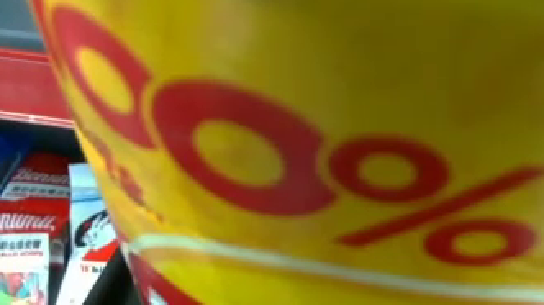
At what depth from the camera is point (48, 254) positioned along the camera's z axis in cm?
65.2

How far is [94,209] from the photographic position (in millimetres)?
685

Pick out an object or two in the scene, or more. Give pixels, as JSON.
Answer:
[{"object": "glossy yellow-and-red can", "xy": [398, 141]}]

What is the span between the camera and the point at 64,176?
75.4 cm

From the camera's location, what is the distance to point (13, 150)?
2.603ft

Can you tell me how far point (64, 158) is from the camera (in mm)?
803

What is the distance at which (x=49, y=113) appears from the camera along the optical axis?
30.7 centimetres

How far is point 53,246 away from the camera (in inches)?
26.04
